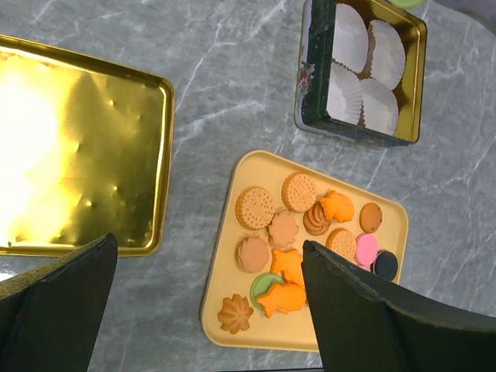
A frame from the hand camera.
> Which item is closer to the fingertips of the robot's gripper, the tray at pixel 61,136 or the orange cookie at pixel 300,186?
The tray.
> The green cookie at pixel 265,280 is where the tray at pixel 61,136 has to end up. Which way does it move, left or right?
Right.
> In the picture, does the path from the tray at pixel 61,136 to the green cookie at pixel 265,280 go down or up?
Down.
